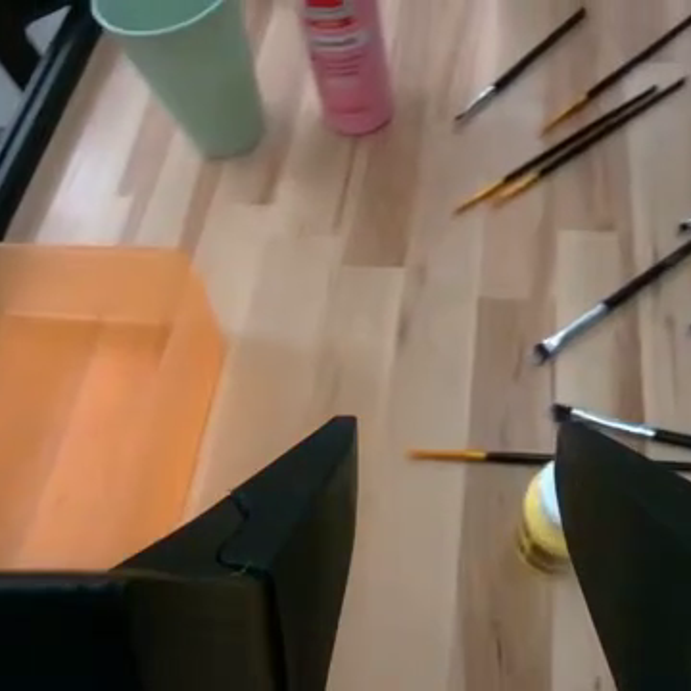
Prompt: Would someone who claims the cup at 179,37 lies left of the image centre be mistaken?
(a) yes
(b) no
Response: b

Prompt: The cup at 179,37 would fall on which page of a book spread, right or left, if the image is printed mirrored?
(a) right
(b) left
Response: a

